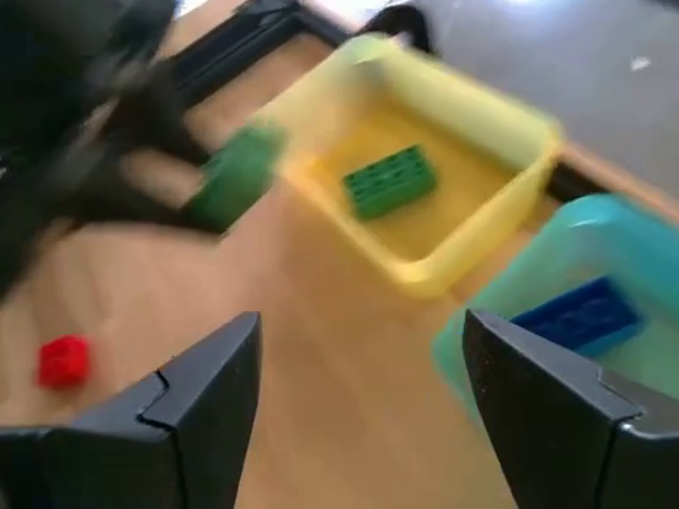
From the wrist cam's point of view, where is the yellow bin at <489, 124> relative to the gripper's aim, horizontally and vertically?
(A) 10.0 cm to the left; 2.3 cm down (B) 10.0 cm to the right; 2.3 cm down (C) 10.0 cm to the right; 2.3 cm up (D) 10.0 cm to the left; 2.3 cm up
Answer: C
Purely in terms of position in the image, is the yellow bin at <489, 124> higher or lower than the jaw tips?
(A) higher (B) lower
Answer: A
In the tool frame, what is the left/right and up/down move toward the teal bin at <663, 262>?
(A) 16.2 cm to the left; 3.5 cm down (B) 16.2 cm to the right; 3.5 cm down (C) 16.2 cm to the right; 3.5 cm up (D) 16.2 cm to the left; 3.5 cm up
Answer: B
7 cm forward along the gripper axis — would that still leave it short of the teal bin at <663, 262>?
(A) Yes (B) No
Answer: A
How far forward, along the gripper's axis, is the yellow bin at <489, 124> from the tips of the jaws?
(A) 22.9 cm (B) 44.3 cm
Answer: A
